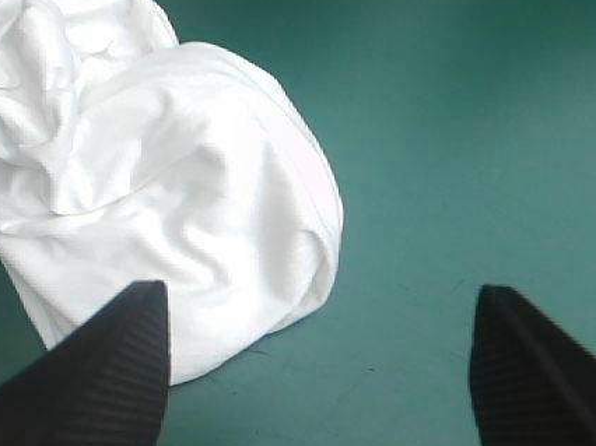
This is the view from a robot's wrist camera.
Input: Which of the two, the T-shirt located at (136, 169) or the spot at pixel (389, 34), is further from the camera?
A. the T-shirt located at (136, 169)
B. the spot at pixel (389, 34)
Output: B
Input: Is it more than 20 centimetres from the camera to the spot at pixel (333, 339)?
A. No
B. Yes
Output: B
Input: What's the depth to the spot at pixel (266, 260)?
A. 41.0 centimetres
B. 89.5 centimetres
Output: A
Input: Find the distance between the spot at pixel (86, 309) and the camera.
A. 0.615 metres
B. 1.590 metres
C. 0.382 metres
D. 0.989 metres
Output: C
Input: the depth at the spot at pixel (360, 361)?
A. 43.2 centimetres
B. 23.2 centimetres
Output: A
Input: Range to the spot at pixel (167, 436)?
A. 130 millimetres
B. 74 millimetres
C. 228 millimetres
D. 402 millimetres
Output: D
